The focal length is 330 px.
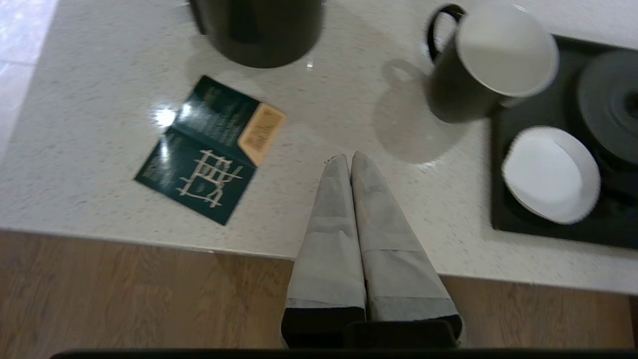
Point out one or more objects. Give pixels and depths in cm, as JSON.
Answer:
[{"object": "cup", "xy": [488, 65], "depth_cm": 28.5}]

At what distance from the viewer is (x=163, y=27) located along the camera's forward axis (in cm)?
35.0

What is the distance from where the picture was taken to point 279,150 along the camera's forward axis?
334 millimetres

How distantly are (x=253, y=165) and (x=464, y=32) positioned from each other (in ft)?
0.762

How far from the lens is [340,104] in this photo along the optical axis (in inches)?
13.94

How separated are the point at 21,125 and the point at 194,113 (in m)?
0.165

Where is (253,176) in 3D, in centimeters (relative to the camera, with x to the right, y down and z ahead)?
(-6.4, -0.7, 32.5)

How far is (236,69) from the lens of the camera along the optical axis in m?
0.349

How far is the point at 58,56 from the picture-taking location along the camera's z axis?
329 mm

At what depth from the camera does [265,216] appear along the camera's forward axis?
0.318 metres

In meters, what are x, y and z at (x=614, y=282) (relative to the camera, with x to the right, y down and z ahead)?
(0.319, 0.107, 0.341)

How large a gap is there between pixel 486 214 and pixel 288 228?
21.1 cm

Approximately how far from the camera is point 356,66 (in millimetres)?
367

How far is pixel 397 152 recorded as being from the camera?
1.143 feet

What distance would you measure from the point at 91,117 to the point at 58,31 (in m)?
0.105
